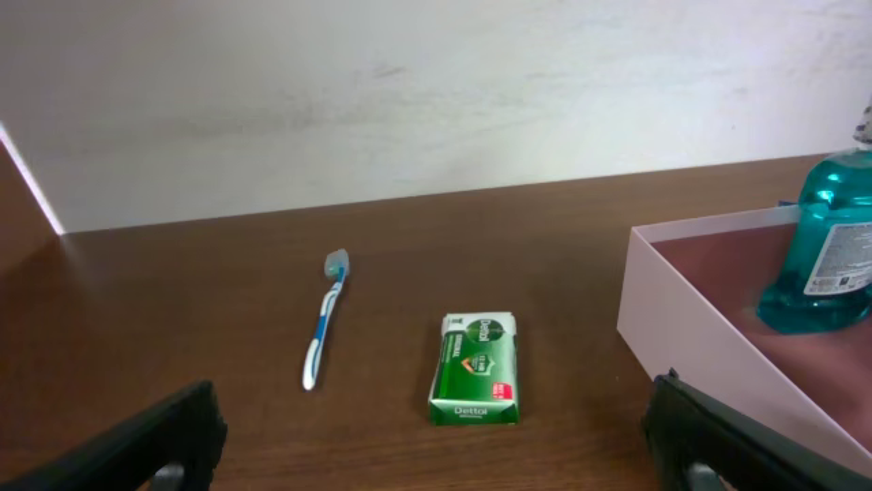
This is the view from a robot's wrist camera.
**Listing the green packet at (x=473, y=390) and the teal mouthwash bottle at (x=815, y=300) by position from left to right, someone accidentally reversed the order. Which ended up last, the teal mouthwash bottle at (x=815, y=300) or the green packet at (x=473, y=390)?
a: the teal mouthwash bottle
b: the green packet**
b

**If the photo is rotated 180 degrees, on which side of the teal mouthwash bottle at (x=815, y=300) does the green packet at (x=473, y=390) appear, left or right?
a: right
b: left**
a

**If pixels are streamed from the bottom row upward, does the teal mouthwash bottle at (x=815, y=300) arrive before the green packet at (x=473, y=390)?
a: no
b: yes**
a

